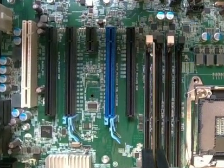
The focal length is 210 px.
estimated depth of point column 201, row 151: 8.4 in
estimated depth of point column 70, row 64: 8.8 in
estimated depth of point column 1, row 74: 9.0 in
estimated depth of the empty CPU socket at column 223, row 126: 8.3 in
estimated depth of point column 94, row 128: 8.9 in
